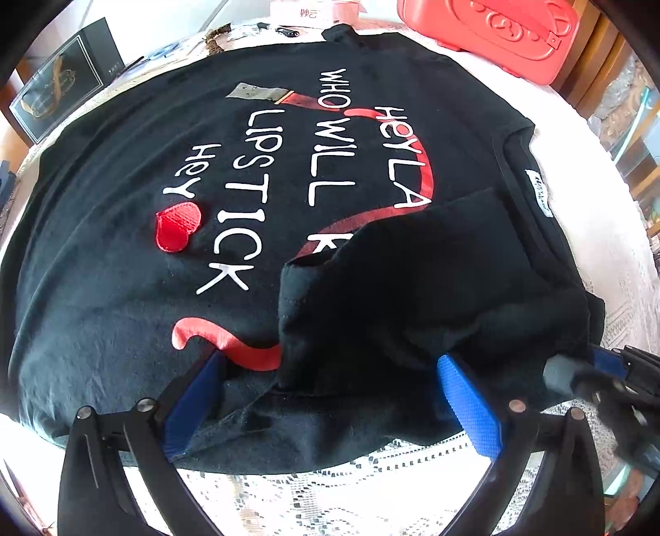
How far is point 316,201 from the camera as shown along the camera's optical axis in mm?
124

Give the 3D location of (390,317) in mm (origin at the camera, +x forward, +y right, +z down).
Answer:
(109, 27, 15)

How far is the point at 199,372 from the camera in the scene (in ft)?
0.287

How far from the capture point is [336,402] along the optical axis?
9.9cm

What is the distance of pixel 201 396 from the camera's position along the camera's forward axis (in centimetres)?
8.5

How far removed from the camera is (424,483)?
0.093 metres

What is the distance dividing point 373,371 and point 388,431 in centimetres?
2.8

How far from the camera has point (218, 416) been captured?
97mm

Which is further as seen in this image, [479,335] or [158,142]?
[158,142]

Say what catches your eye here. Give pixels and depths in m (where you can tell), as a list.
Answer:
- black framed box (62, 86)
- black cotton T-shirt (123, 256): 0.117 m
- red moulded plastic case (495, 29)

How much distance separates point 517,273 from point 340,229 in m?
0.103

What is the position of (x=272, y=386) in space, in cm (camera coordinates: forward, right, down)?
(9.9, -2.3, 4.3)

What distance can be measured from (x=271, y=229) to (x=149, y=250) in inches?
2.90

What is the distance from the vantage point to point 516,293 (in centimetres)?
11.5

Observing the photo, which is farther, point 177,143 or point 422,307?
point 177,143

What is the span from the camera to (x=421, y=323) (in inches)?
4.34

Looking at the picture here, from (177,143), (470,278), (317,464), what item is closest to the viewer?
(317,464)

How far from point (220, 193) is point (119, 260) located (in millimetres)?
76
